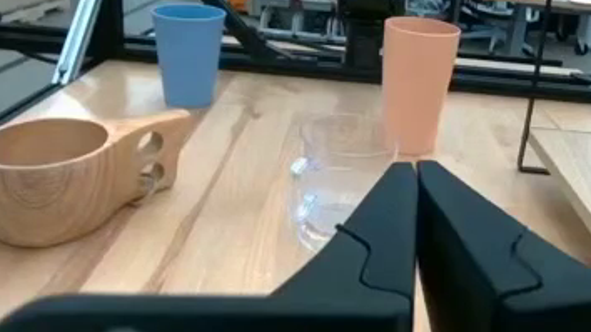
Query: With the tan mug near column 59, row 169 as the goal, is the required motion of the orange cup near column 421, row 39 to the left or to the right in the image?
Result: left
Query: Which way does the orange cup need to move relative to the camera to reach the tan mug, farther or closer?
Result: closer
